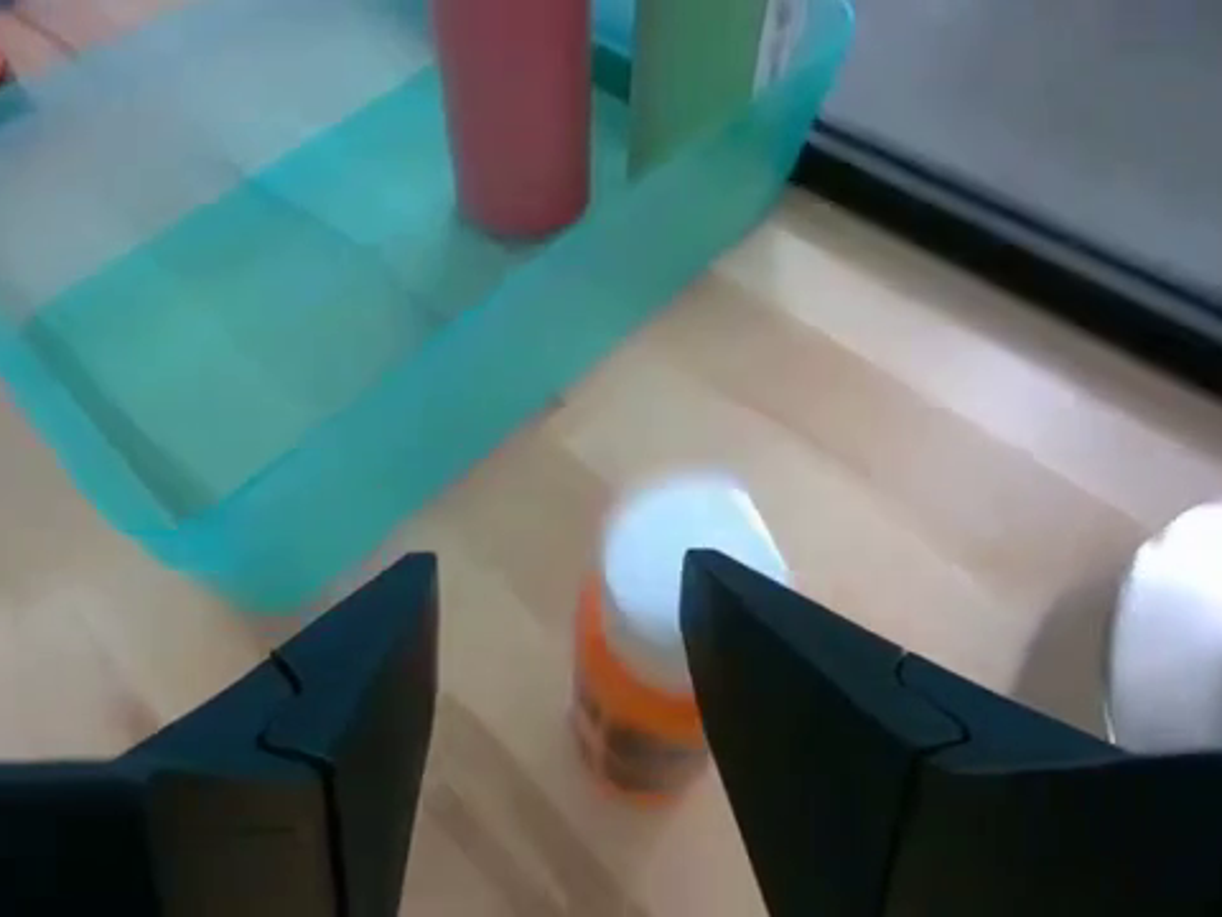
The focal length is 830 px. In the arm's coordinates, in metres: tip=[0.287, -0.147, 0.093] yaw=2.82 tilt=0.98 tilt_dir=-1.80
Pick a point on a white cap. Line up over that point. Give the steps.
White cap: pixel (693, 510)
Spot straight below the gripper: (589, 664)
Error right in the image ≈ 0.017 m
Error up in the image ≈ 0.014 m
Image right, in the arm's axes = (cos(yaw), sin(yaw)) = (cos(2.82), sin(2.82)) = (-0.949, 0.316)
Image up, in the arm's axes = (-sin(yaw), cos(yaw)) = (-0.316, -0.949)
Move = error right × image right + error up × image up = 0.017 × (-0.949, 0.316) + 0.014 × (-0.316, -0.949) = (-0.021, -0.008) m
Goal = tip + move = (0.287, -0.147) + (-0.021, -0.008) = (0.266, -0.155) m
Distance to move = √((-0.021)² + (-0.008)²) = 0.022 m
Already lined up (within 0.02 m)? 0.022 ≥ 0.02, so no
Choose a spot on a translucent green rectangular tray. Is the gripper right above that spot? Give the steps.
Translucent green rectangular tray: pixel (268, 345)
Spot straight below the gripper: (589, 664)
Error right in the image ≈ -0.103 m
Error up in the image ≈ 0.141 m
Image right, in the arm's axes = (cos(yaw), sin(yaw)) = (cos(2.82), sin(2.82)) = (-0.949, 0.316)
Image up, in the arm's axes = (-sin(yaw), cos(yaw)) = (-0.316, -0.949)
Move = error right × image right + error up × image up = -0.103 × (-0.949, 0.316) + 0.141 × (-0.316, -0.949) = (0.053, -0.166) m
Goal = tip + move = (0.287, -0.147) + (0.053, -0.166) = (0.340, -0.313) m
Distance to move = √(0.053² + (-0.166)²) = 0.174 m
Lined up (within 0.02 m)? 0.174 ≥ 0.02, so no
